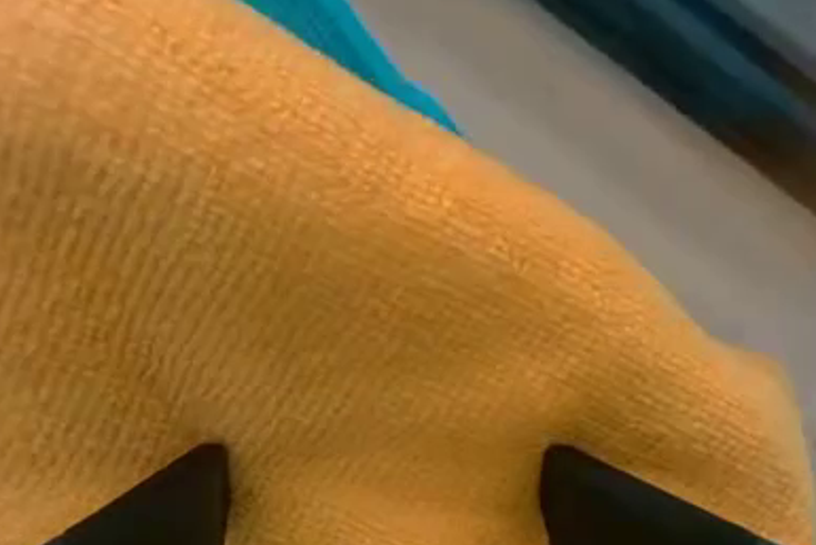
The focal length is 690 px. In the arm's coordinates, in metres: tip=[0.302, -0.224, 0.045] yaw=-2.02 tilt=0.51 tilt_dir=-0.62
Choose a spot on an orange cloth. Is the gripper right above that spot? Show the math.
Orange cloth: pixel (151, 251)
Where the gripper would land: (407, 480)
Gap right in the image ~ -0.038 m
Gap up in the image ~ 0.031 m
Image right, in the arm's axes = (cos(yaw), sin(yaw)) = (cos(-2.02), sin(-2.02)) = (-0.434, -0.901)
Image up, in the arm's axes = (-sin(yaw), cos(yaw)) = (0.901, -0.434)
Move = gap right * image right + gap up * image up = -0.038 * (-0.434, -0.901) + 0.031 * (0.901, -0.434) = (0.044, 0.021) m
New position = tip + move = (0.302, -0.224) + (0.044, 0.021) = (0.346, -0.203) m
Length of the move = sqrt(0.044**2 + 0.021**2) = 0.049 m
Lined up (within 0.02 m)? 0.049 >= 0.02, so no
